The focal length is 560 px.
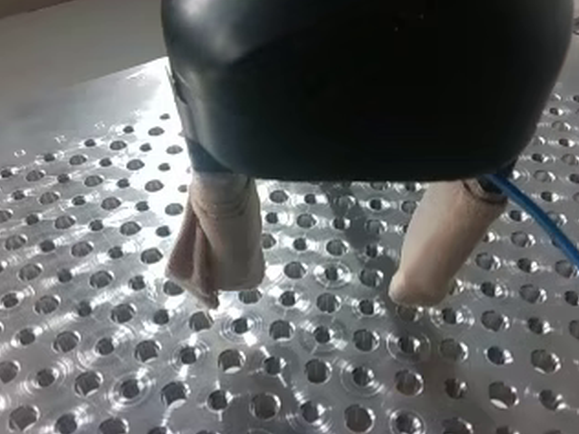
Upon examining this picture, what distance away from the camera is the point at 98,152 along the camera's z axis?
27.2 cm

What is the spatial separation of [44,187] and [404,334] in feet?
0.56

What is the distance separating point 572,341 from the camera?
0.18 m

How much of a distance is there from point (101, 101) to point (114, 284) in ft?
0.46

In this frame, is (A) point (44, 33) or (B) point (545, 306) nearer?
(B) point (545, 306)

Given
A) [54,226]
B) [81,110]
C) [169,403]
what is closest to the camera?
[169,403]

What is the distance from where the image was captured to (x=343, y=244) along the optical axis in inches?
8.58

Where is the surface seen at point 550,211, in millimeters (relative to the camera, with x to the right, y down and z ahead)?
(107, -2, 227)

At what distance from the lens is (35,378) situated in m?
0.18

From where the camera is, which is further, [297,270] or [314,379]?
[297,270]

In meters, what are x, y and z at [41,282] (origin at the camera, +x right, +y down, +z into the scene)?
(-0.092, 0.025, 0.210)

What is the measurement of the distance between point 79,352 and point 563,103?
258 mm

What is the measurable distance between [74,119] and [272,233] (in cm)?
13.8

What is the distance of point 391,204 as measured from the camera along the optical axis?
0.23 metres

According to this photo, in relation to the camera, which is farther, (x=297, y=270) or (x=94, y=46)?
(x=94, y=46)

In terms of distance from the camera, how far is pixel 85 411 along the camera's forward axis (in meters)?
0.17

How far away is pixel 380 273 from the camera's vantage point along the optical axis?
0.674 ft

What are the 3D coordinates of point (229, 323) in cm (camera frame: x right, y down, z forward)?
(-2.1, 3.7, 19.1)

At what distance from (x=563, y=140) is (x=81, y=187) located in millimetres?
225

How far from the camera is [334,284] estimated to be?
202 millimetres

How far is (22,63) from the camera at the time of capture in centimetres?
35.1

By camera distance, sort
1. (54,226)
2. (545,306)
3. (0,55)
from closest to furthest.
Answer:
(545,306)
(54,226)
(0,55)

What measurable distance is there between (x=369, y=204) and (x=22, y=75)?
0.754 feet
